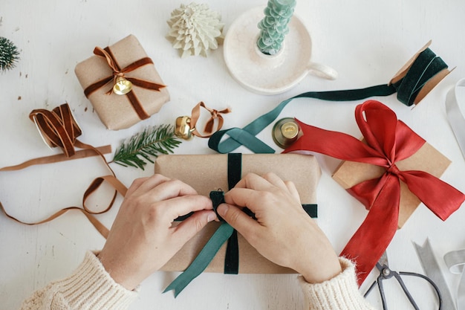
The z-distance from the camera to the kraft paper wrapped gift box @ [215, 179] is 713 mm.
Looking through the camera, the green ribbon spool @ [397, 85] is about 745 mm away.
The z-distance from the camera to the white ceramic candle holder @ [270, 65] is 758 mm.
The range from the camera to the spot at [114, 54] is 730 mm.
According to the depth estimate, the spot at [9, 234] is 739 mm from the camera.
